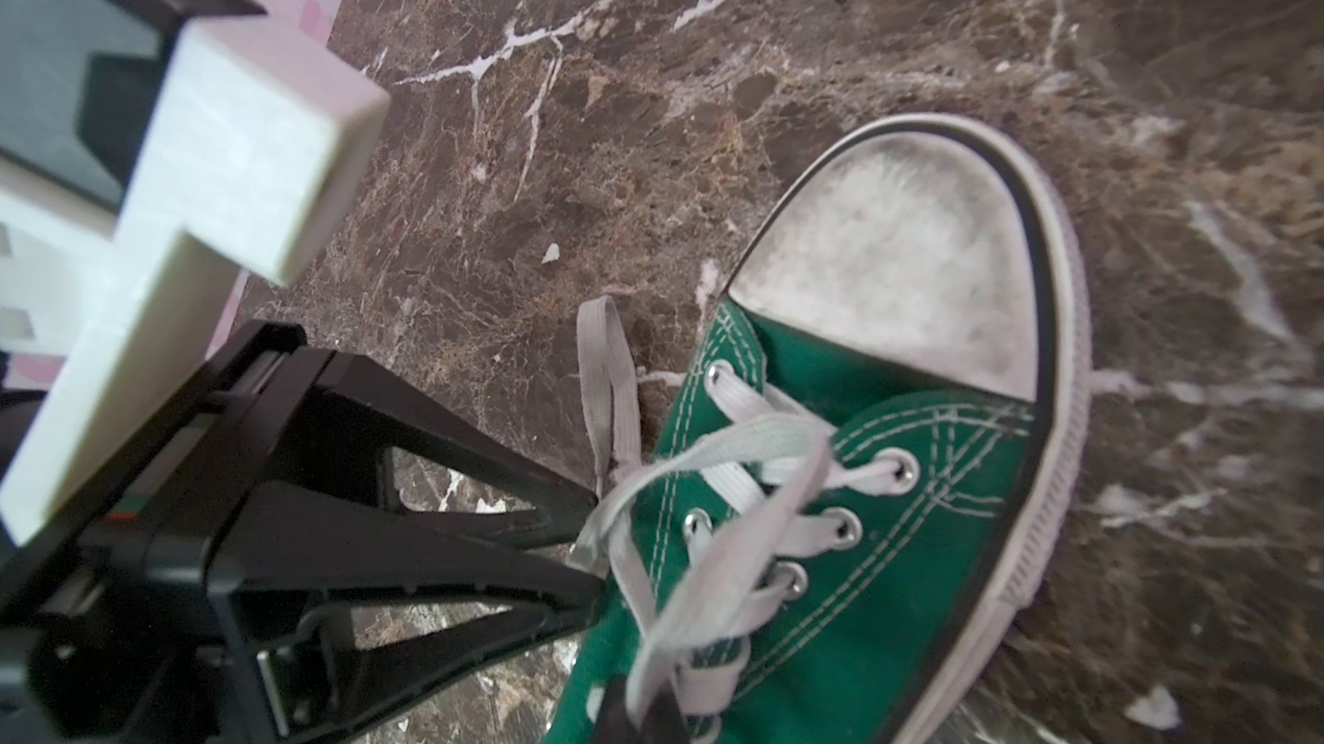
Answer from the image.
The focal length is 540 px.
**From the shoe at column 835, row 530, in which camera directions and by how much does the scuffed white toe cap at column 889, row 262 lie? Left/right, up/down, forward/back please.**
1.1 cm to the right, 5.5 cm up, 0.3 cm back

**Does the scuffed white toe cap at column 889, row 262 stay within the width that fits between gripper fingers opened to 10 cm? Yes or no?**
Yes

